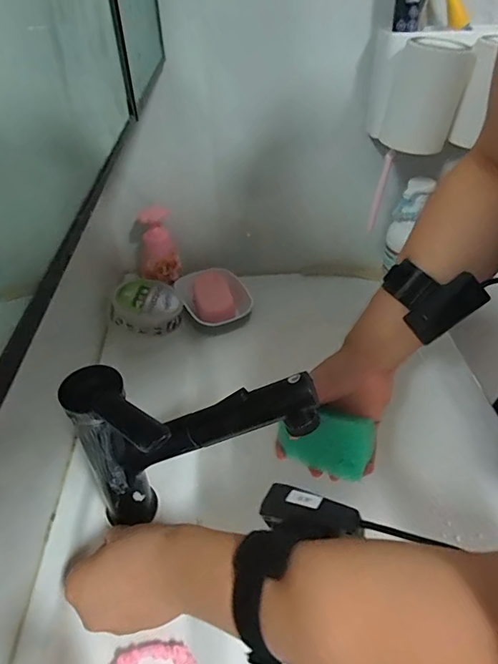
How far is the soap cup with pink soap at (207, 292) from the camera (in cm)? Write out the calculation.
Edges: (185, 309), (244, 284)
Actual size ≈ 9.4 cm
Size in the image = sqrt((244 - 185)^2 + (309 - 284)^2) = 64 px
Focal length ≈ 460 px
Depth = focal length * actual size / size in the image = 460 * 9.4 / 64 = 67.6 cm
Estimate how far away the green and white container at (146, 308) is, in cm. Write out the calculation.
Edges: (110, 306), (183, 306)
Actual size ≈ 10.1 cm
Size in the image = 183 - 110 = 73 px
Depth = focal length * actual size / size in the image = 460 * 10.1 / 73 = 63.6 cm
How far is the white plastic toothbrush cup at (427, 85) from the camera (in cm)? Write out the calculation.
Edges: (420, 33), (420, 155)
Actual size ≈ 14.1 cm
Size in the image = 155 - 33 = 122 px
Depth = focal length * actual size / size in the image = 460 * 14.1 / 122 = 53.2 cm
